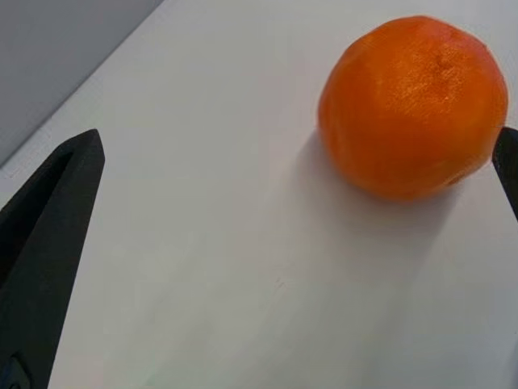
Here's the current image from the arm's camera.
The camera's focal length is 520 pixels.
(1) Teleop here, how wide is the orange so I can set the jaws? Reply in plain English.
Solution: A gripper closing on the orange needs an opening of about 76 mm.
